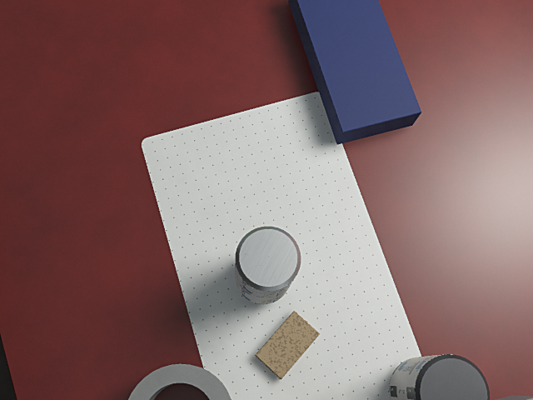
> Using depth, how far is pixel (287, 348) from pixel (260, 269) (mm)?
approx. 136 mm
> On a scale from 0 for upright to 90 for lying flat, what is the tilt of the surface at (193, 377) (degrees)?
approx. 90°
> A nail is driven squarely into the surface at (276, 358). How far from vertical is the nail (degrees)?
approx. 0°
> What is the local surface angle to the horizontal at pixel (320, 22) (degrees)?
approx. 0°
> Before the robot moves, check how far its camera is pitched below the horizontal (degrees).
approx. 74°
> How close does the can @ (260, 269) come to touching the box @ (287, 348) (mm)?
approx. 21 mm
